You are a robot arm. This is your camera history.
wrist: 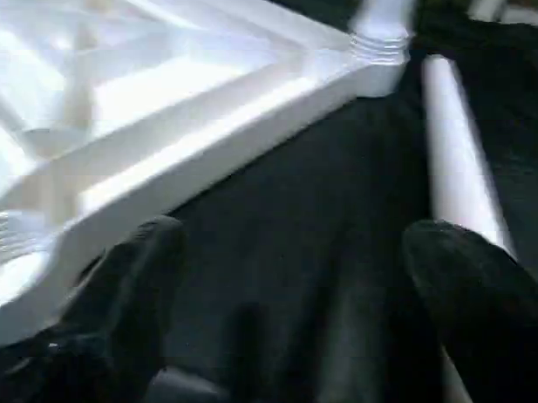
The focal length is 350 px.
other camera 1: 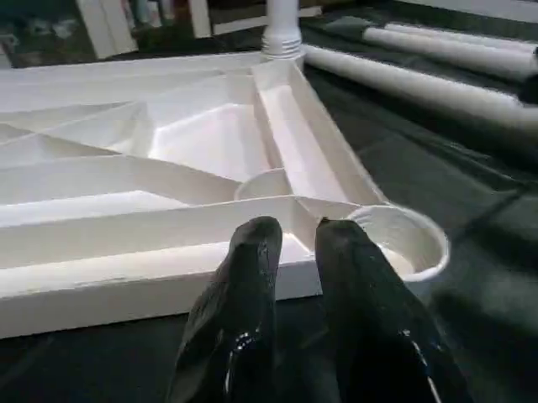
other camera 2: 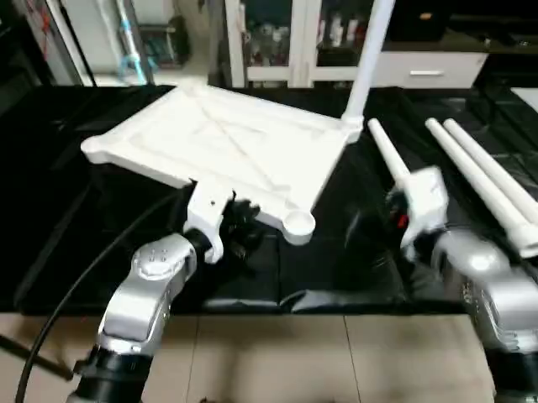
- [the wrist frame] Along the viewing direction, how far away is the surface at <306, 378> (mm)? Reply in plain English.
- 149 mm or so.
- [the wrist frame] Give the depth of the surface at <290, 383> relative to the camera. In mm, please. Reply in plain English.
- Maybe 147 mm.
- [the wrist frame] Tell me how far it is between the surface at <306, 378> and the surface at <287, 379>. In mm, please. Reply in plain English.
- Close to 9 mm.
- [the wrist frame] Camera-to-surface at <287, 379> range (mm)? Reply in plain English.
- That's 149 mm.
